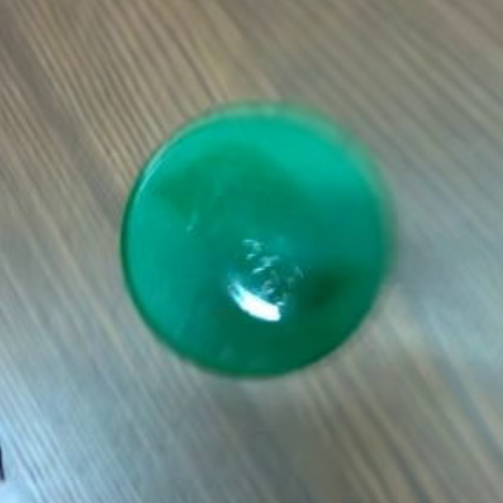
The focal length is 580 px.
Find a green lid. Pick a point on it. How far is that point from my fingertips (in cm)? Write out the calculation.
Where the fingertips would meet: pixel (278, 440), depth ≈ 9.5 cm
Green lid: pixel (258, 215), depth ≈ 13.0 cm
Ahead = object depth - fingertip depth = 13.0 - 9.5 = 3.5 cm
Right of the fingertips ≈ -0.4 cm
Down from the fingertips ≈ -3.8 cm
Total distance = √(ahead² + right² + down²) = √(3.5² + (-0.4)² + (-3.8)²) = 5.2 cm
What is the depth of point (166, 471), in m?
0.21
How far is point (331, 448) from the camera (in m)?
0.20
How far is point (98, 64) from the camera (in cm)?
23.5
